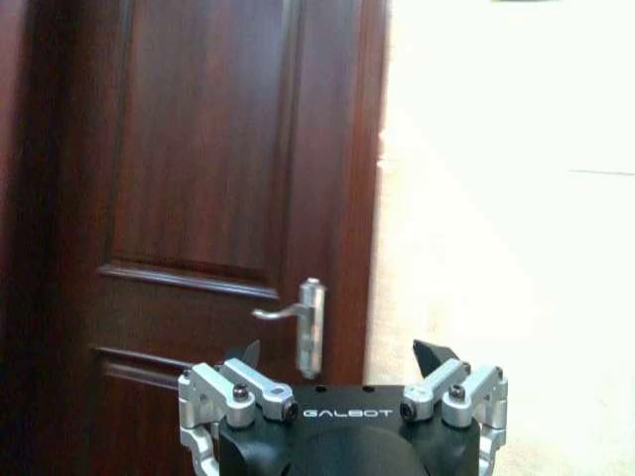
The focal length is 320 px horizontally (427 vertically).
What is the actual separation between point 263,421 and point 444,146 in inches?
19.72

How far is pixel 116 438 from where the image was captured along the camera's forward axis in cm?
76.0

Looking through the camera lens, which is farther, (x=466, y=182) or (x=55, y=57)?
(x=55, y=57)

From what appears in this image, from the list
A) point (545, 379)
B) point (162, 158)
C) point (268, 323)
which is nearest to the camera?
point (545, 379)

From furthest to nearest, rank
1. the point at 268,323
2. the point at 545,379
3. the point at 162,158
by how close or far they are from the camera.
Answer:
the point at 162,158, the point at 268,323, the point at 545,379

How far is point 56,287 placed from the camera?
784 millimetres

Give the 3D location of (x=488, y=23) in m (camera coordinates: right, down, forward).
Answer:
(0.279, -0.273, 0.540)

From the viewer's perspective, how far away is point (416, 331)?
53.5 centimetres

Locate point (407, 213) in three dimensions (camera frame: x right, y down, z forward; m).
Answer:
(0.146, -0.036, 0.548)

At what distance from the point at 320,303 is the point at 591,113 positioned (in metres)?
0.508

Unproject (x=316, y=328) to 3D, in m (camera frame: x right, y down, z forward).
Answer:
(-0.010, 0.131, 0.660)

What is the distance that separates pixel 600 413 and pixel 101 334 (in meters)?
0.986

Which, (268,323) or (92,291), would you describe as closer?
(268,323)

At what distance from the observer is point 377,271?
1.814ft

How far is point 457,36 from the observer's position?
549mm

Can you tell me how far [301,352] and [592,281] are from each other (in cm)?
50.0

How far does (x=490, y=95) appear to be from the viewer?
532 millimetres

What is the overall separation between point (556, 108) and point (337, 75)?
388mm

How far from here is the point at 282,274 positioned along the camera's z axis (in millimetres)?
689

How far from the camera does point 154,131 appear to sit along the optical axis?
774mm

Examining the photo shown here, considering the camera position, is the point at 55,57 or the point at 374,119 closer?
the point at 374,119

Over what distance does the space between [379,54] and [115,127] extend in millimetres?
651

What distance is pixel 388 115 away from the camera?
1.855 feet
